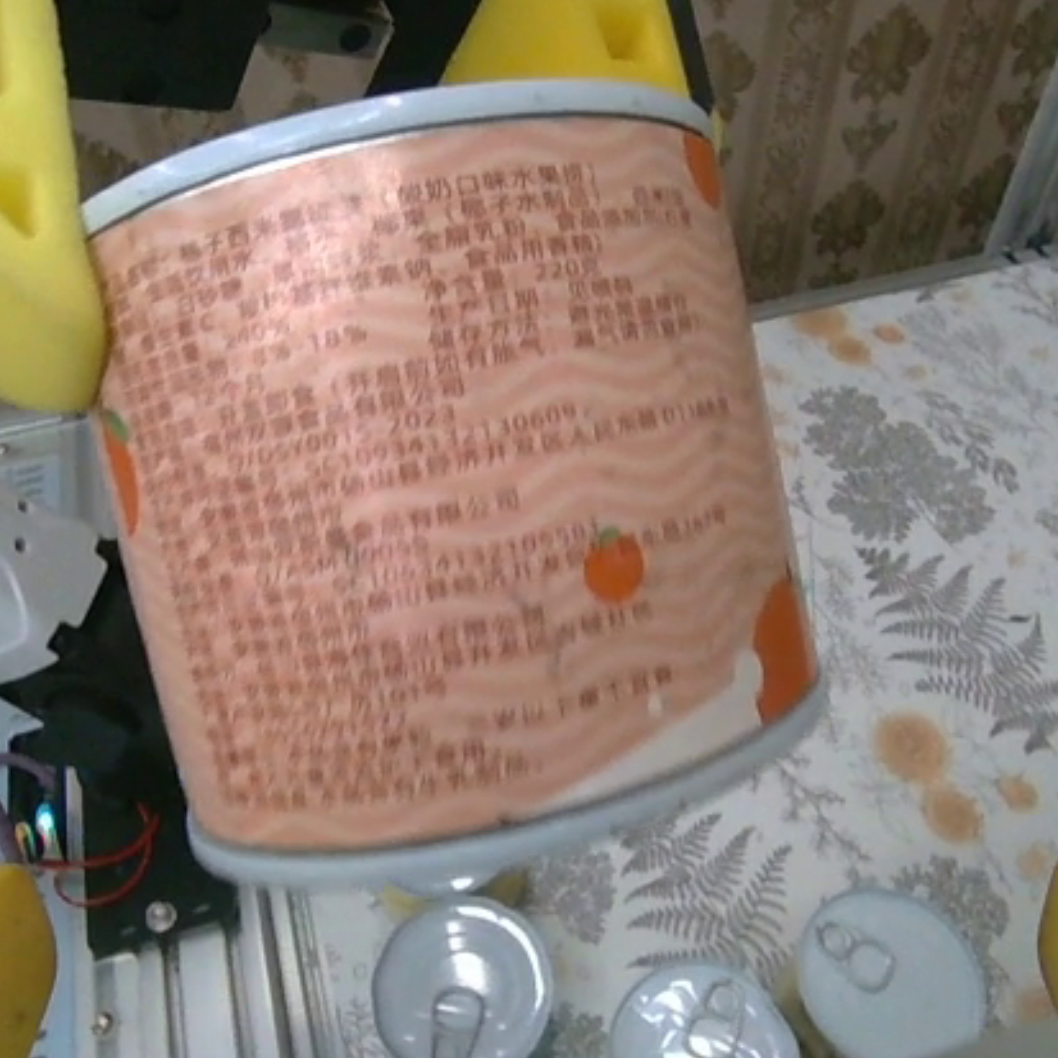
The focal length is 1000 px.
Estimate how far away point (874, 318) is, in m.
0.774
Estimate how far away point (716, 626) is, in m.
0.090
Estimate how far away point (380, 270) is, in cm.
7.9
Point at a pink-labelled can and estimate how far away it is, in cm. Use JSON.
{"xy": [444, 477], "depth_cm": 8.0}
